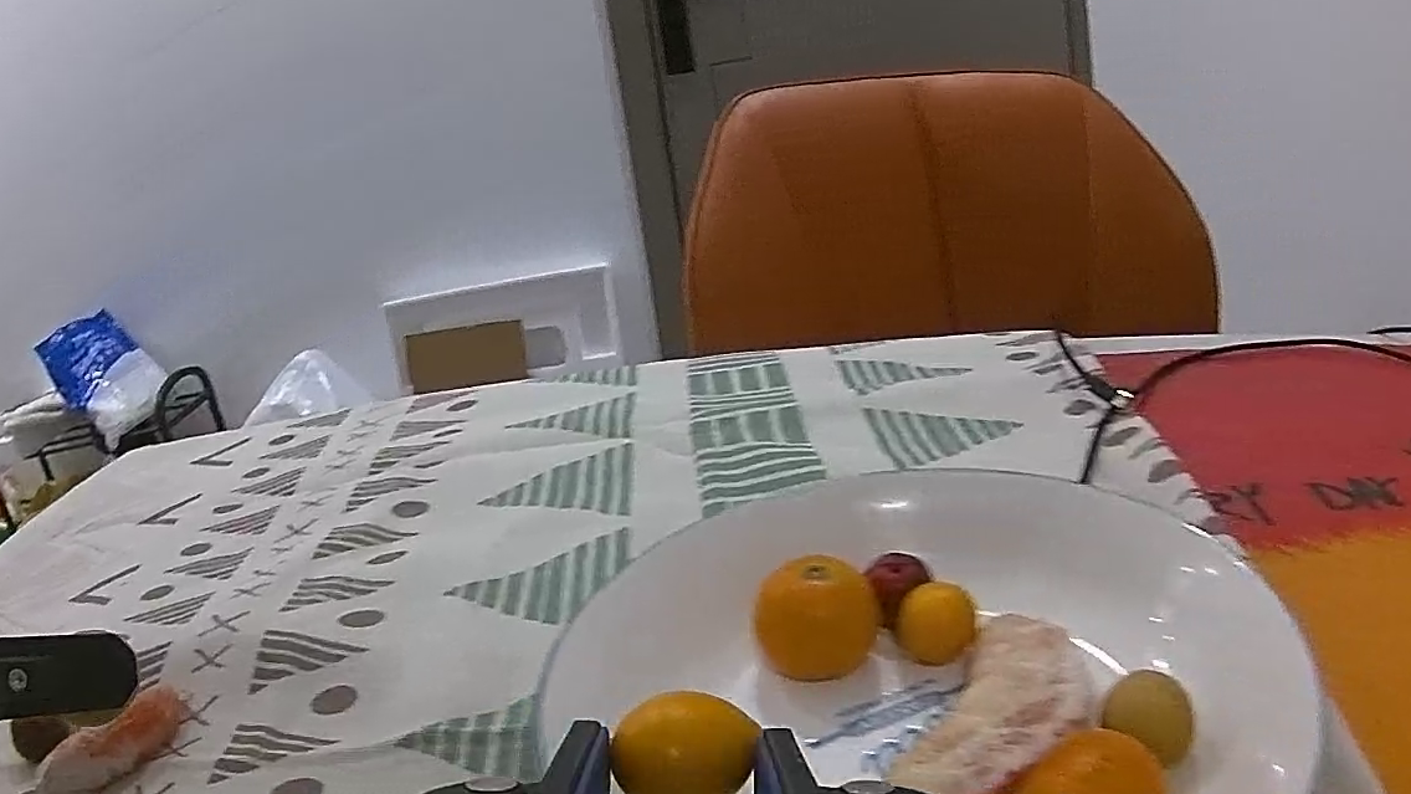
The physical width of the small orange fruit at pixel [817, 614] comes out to 3.8 cm.
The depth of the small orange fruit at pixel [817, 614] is 26.8 cm.
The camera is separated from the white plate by 25.9 cm.
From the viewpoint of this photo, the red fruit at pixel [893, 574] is 28.9 cm away.
